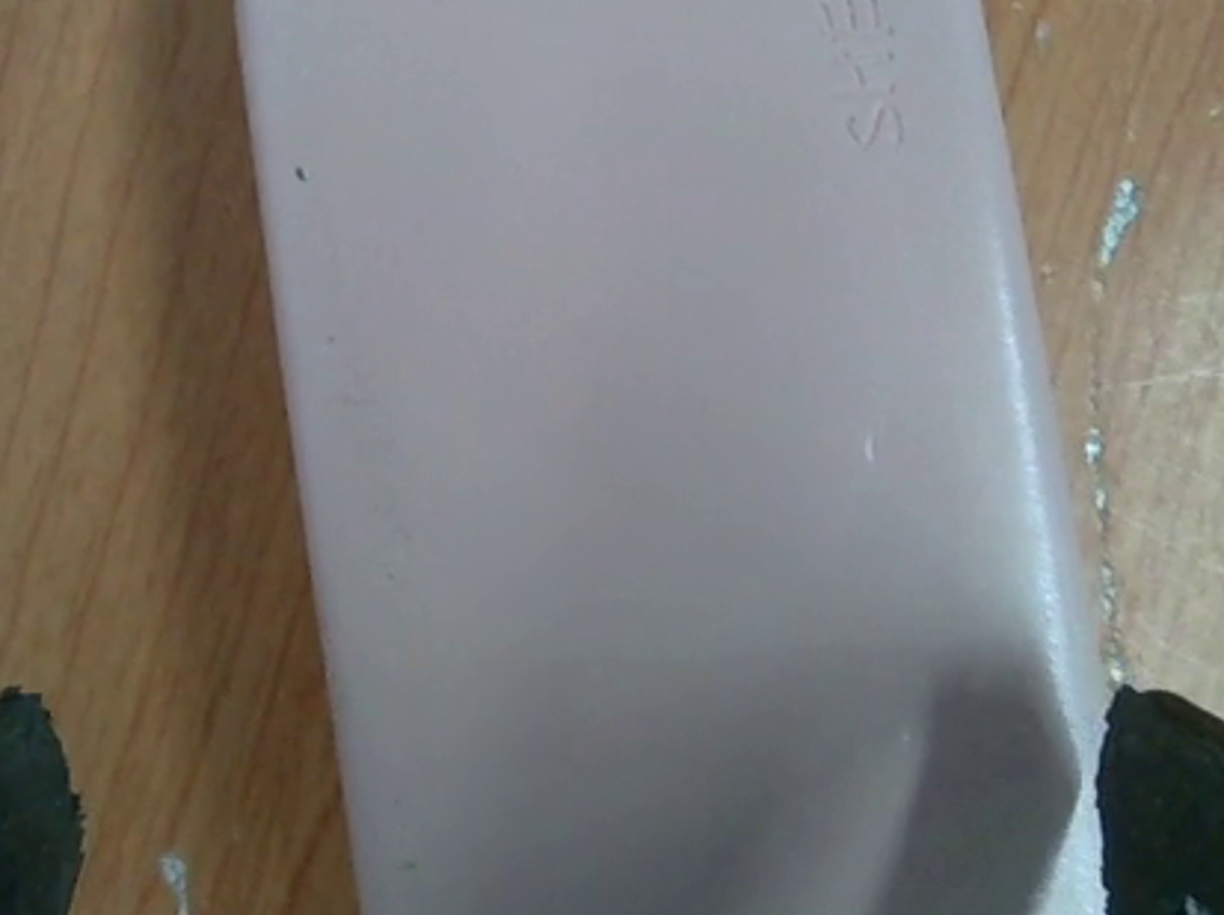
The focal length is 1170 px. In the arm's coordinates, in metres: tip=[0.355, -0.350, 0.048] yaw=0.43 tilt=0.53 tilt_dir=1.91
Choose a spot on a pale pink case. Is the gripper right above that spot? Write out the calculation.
Pale pink case: at (712, 664)
Where the gripper would land: (576, 753)
Offset right in the image ≈ 0.011 m
Offset up in the image ≈ 0.007 m
Image right, in the arm's axes = (cos(yaw), sin(yaw)) = (cos(0.43), sin(0.43)) = (0.909, 0.417)
Image up, in the arm's axes = (-sin(yaw), cos(yaw)) = (-0.417, 0.909)
Move = offset right * image right + offset up * image up = 0.011 * (0.909, 0.417) + 0.007 * (-0.417, 0.909) = (0.007, 0.011) m
Target = tip + move = (0.355, -0.350) + (0.007, 0.011) = (0.362, -0.339) m
Length of the move = sqrt(0.007^2 + 0.011^2) = 0.013 m
Lined up (within 0.02 m)? 0.013 < 0.02, so yes
